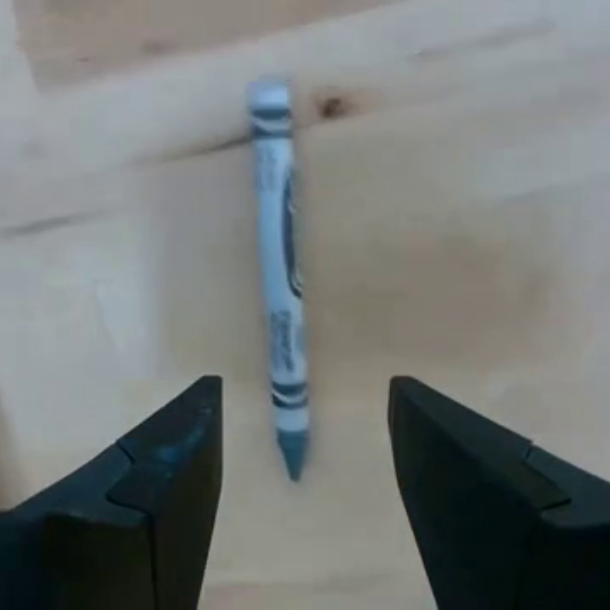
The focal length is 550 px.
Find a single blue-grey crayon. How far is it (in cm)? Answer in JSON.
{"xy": [280, 271], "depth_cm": 11.8}
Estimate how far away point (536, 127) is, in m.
0.109
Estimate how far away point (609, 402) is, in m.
0.121
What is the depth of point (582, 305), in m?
0.117
